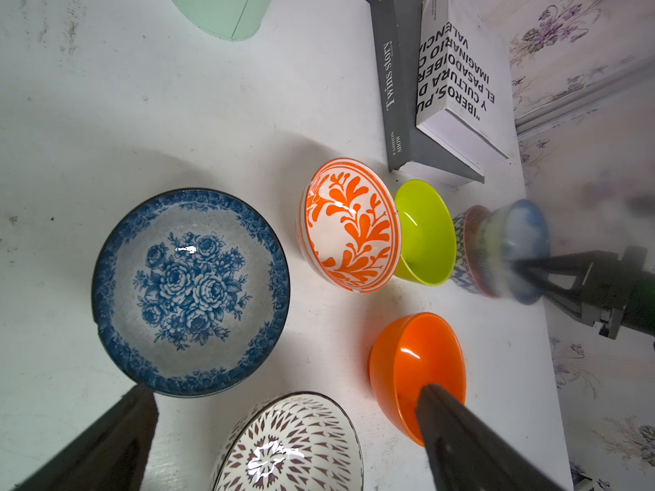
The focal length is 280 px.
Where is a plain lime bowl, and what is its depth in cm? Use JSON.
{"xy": [428, 254], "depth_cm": 34.2}
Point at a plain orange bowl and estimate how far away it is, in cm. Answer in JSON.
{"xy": [417, 353], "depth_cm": 30.6}
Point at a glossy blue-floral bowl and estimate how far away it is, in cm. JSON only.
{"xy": [191, 282], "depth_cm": 21.2}
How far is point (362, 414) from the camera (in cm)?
28.4
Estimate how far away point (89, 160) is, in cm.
20.0
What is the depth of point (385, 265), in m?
0.264
